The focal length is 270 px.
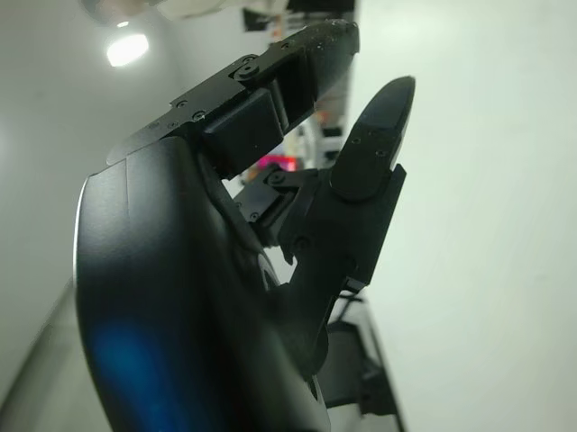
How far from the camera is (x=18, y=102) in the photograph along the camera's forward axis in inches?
86.91

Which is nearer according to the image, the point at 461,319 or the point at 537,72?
the point at 537,72

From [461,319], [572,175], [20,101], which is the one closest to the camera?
[572,175]

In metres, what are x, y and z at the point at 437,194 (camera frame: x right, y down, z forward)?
(0.176, -0.016, 0.302)

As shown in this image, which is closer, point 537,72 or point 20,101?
point 537,72

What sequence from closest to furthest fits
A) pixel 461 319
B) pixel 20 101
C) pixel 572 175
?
pixel 572 175, pixel 461 319, pixel 20 101

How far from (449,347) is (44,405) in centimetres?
371.9

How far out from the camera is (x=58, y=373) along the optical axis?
8.493ft

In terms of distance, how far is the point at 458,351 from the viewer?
0.959 ft

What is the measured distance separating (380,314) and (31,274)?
11.057 feet

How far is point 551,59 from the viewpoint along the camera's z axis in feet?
0.517

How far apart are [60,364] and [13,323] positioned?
1.950 ft

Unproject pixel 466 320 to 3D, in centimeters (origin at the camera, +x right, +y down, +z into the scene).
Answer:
(19.0, 11.5, 27.3)

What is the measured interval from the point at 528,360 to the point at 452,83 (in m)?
0.245

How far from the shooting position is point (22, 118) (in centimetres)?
226.7

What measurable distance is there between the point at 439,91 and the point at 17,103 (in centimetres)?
317.8

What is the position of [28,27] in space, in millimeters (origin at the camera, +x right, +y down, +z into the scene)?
(-2123, -1528, 2150)

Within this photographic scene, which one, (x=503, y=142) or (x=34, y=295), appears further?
(x=34, y=295)

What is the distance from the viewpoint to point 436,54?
0.271 m

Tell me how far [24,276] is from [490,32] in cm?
360.6

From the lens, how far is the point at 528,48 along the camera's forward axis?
17.2cm

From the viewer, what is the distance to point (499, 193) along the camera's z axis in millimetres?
215

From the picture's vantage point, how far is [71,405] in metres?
2.438
